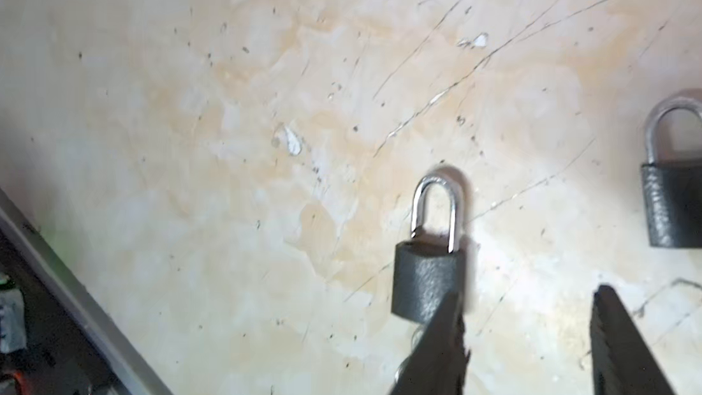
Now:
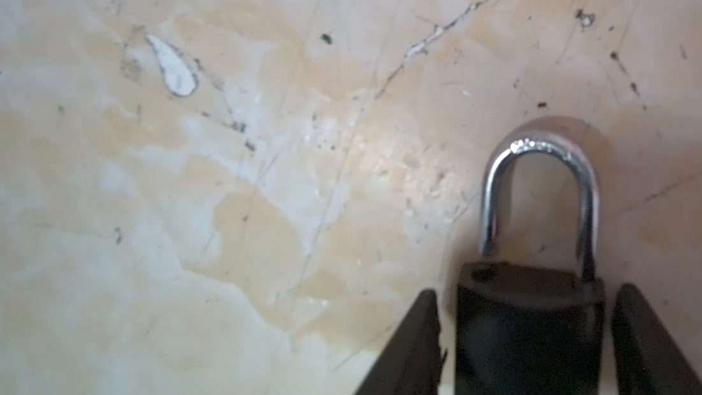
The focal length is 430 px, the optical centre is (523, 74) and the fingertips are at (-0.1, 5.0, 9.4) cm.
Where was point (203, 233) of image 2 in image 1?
[294, 224]
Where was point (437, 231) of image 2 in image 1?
[395, 225]
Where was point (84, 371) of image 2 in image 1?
[233, 298]
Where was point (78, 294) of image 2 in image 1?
[236, 255]
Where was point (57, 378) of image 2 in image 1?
[220, 301]
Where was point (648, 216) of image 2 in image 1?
[488, 219]
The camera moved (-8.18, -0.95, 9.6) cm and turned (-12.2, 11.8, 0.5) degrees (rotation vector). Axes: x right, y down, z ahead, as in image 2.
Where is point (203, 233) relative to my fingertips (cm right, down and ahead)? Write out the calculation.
In image 1: (294, 224)
Lens distortion: small
Without the rotation = (294, 224) rotated by (12.2, -11.8, -0.5) degrees = (183, 143)
Shift in y = 143 - 233 = -90 px
Pixels from centre = 143 - 74 = 69 px
Depth = (focal length * move down - pixels from centre * move ahead) / shift = (430 * (-0.95) - 69 * 9.6) / (-90) = (-408.5 - 662.4) / (-90) = -1070.9 / (-90) = 11.9 cm
Right of the camera ~ -8.9 cm
Down from the camera ~ 4.1 cm
Offset = (right, down, depth) - fingertips = (-8.9, 4.1, 11.9) - (-0.1, 5.0, 9.4) = (-8.8, -0.9, 2.5) cm
If I closed now, would that point be between the fingertips? no
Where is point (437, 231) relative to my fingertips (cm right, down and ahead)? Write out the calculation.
In image 1: (395, 225)
Lens distortion: small
Without the rotation = (395, 225) rotated by (12.2, -11.8, -0.5) degrees = (301, 138)
Shift in x = 301 - 437 = -136 px
Pixels from centre = 301 - 523 = -222 px
Depth = (focal length * move right - pixels from centre * move ahead) / shift = (430 * (-8.18) - (-222) * 9.6) / (-136) = (-3517.4 - (-2131.2)) / (-136) = -1386.2 / (-136) = 10.2 cm
Right of the camera ~ -2.1 cm
Down from the camera ~ 3.5 cm
Offset = (right, down, depth) - fingertips = (-2.1, 3.5, 10.2) - (-0.1, 5.0, 9.4) = (-2.0, -1.5, 0.8) cm
If I closed now, would that point be between the fingertips? maybe
